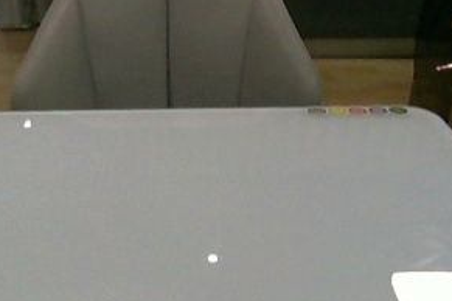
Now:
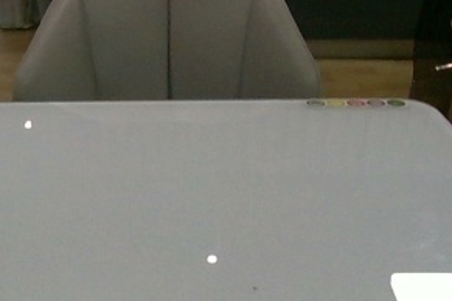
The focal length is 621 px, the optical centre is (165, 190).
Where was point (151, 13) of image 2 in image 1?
[150, 19]
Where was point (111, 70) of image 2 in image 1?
[109, 77]
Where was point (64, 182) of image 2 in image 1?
[62, 195]
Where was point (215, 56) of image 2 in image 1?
[214, 62]
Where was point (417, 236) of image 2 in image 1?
[420, 251]
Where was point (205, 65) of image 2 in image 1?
[205, 71]
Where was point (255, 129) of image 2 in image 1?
[255, 138]
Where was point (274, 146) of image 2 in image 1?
[274, 156]
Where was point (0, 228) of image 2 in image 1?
out of view
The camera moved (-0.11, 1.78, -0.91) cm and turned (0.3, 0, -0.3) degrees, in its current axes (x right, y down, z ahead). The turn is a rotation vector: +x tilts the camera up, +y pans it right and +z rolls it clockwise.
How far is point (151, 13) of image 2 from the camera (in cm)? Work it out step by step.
Same point in image 1: (150, 19)
Lens distortion: small
Without the rotation = (150, 19) rotated by (-0.3, 0, 0.3) degrees = (151, 22)
Disparity in y = 22 − 13 = 9 px, too small to triangulate
Depth ≈ 100.0 cm
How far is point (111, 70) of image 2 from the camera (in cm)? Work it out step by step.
Same point in image 1: (109, 77)
Lens distortion: small
Without the rotation = (109, 77) rotated by (-0.3, 0, 0.3) degrees = (110, 80)
Disparity in y = 80 − 70 = 10 px
Pixels from centre = 80 − 190 = -110 px
Depth = (focal length × move down − pixels from centre × move ahead) / disparity = (621 × 1.78 − (-110) × (-0.91)) / 10 = (1105.38 − 100.1) / 10 = 1005.28 / 10 = 100.5 cm
